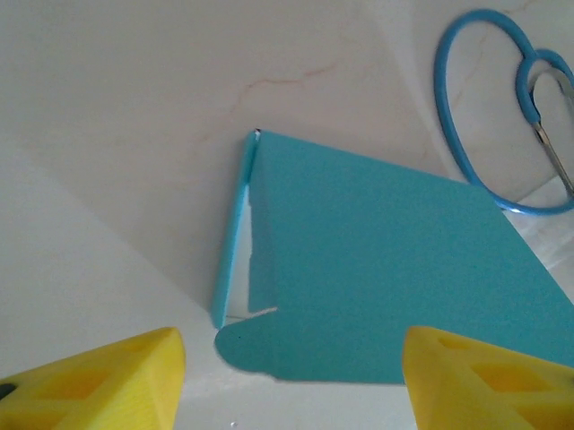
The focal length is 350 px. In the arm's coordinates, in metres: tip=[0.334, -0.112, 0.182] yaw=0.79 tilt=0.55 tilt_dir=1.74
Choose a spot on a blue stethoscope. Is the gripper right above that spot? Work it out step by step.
Blue stethoscope: at (487, 15)
Where the gripper would land: (215, 264)
Offset right in the image ≈ 0.239 m
Offset up in the image ≈ 0.205 m
Image right, in the arm's axes = (cos(yaw), sin(yaw)) = (cos(0.79), sin(0.79)) = (0.704, 0.710)
Image up, in the arm's axes = (-sin(yaw), cos(yaw)) = (-0.710, 0.704)
Move = offset right · image right + offset up · image up = 0.239 · (0.704, 0.710) + 0.205 · (-0.710, 0.704) = (0.023, 0.314) m
New position = tip + move = (0.334, -0.112) + (0.023, 0.314) = (0.357, 0.202) m
Length of the move = √(0.023² + 0.314²) = 0.315 m
Lined up (within 0.02 m)? 0.315 ≥ 0.02, so no
